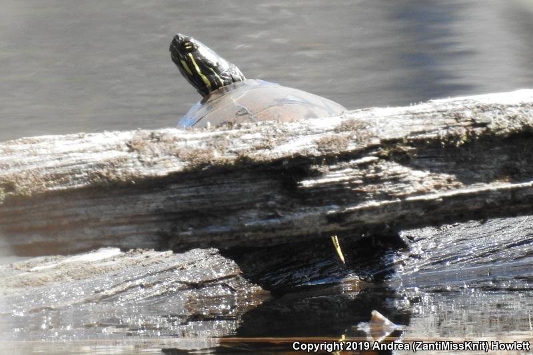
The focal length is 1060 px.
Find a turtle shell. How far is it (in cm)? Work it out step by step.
Location: (258, 104)
Edge pixels: (187, 111), (342, 106)
Apparent size = √((342 − 187)² + (111 − 106)²) = 155 px
Real size ≈ 10.5 cm
Depth = focal length × real size / apparent size = 1060 × 10.5 / 155 = 71.8 cm
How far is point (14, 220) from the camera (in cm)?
53.8
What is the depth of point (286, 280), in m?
0.654
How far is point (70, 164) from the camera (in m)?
0.534
